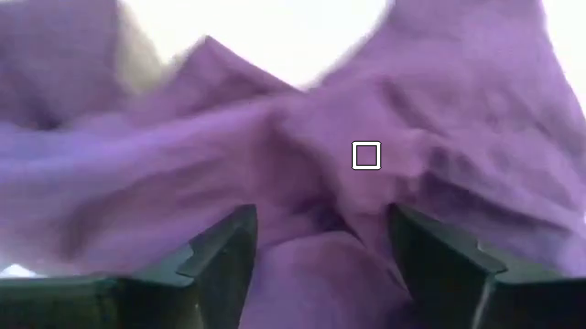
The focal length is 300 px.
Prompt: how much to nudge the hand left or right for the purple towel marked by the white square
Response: 0.015 m right

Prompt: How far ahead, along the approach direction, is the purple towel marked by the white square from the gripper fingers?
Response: around 0.010 m

